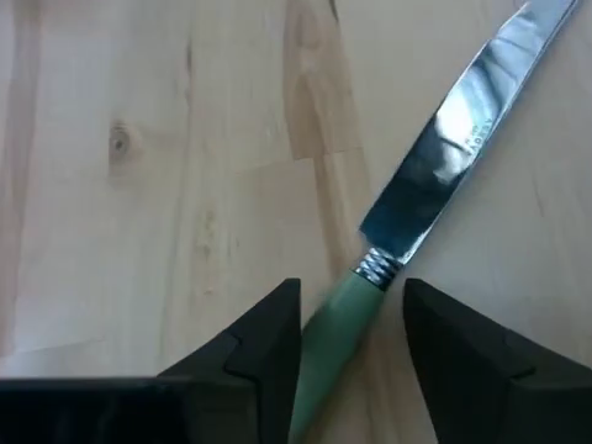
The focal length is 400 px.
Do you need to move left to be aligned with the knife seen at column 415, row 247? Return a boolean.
False
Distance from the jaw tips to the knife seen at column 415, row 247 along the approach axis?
Estimated 6mm.
